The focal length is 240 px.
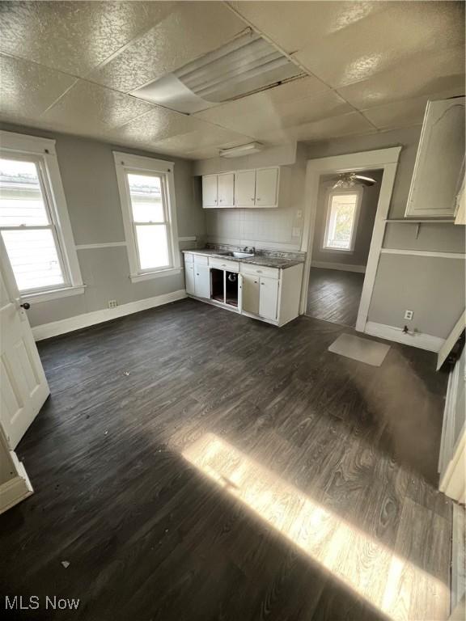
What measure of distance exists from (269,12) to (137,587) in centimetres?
269

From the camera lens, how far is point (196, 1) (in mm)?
1066

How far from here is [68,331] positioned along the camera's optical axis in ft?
11.3

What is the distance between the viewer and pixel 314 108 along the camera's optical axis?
2180 mm

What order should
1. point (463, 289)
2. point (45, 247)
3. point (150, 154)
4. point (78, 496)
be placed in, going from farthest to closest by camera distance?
point (150, 154)
point (45, 247)
point (463, 289)
point (78, 496)

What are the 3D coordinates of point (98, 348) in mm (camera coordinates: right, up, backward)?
(-1685, -471, -3057)

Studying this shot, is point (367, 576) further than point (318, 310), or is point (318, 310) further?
point (318, 310)

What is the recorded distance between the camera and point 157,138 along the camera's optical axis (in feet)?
10.2

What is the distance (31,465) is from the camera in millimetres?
1637

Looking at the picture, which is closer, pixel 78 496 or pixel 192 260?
pixel 78 496

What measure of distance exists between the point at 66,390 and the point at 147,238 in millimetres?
2699

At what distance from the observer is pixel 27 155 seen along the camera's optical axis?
280cm

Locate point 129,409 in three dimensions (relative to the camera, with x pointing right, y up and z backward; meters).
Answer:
(-0.89, -0.86, -2.11)

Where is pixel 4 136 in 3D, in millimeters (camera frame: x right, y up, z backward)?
(-2411, 1839, -2578)

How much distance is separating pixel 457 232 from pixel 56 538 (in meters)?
4.04

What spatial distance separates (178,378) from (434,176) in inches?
115

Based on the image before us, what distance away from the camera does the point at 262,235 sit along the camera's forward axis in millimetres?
4074

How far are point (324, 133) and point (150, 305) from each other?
3.56 meters

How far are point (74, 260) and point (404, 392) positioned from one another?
419cm

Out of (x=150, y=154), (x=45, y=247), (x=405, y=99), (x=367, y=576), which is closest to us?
(x=367, y=576)

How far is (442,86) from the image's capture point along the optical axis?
5.85ft

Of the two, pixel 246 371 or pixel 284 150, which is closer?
pixel 246 371

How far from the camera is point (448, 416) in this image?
194 cm
